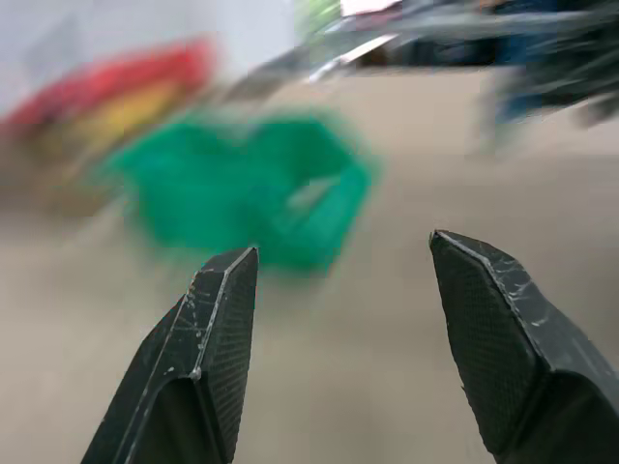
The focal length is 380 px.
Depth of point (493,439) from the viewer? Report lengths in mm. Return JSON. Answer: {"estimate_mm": 68}
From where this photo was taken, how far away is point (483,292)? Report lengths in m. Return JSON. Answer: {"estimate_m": 0.072}
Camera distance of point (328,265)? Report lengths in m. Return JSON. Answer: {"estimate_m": 0.265}
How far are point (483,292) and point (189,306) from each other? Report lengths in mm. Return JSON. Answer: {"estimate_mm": 54}
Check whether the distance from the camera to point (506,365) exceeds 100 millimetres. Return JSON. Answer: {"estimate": false}
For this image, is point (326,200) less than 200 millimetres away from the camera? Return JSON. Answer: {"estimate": false}
